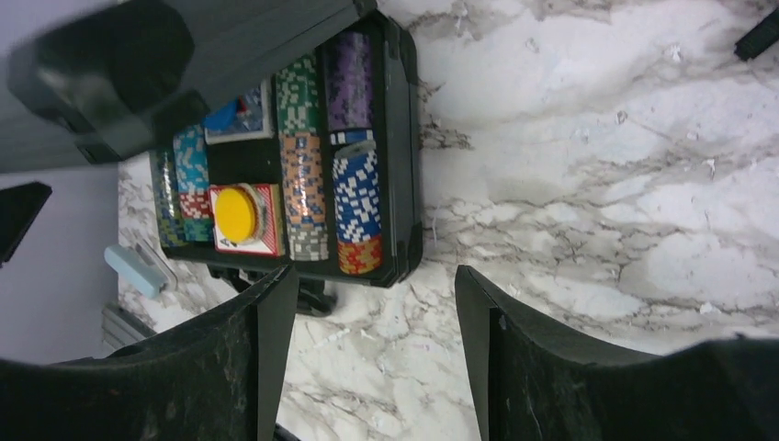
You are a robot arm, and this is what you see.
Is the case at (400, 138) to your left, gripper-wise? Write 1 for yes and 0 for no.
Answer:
0
